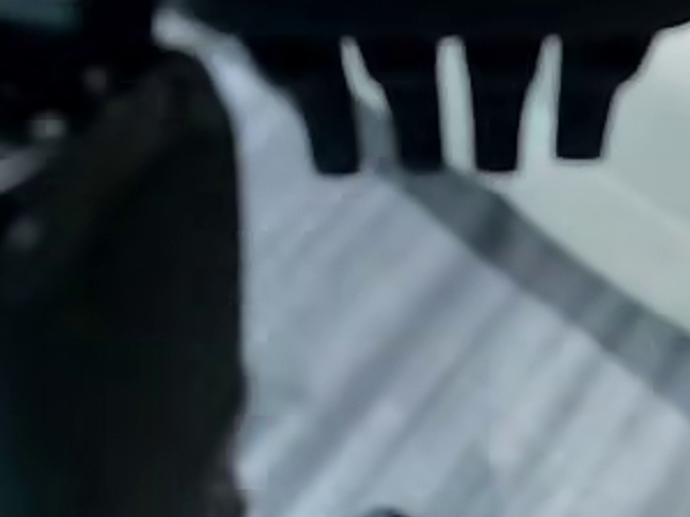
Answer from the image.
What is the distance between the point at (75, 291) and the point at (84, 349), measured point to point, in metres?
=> 0.006
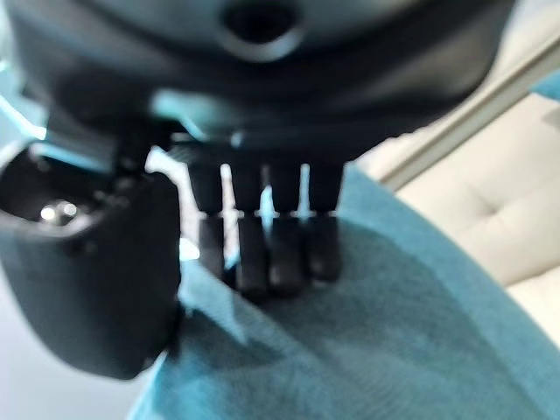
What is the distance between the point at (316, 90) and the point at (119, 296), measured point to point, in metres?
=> 0.062
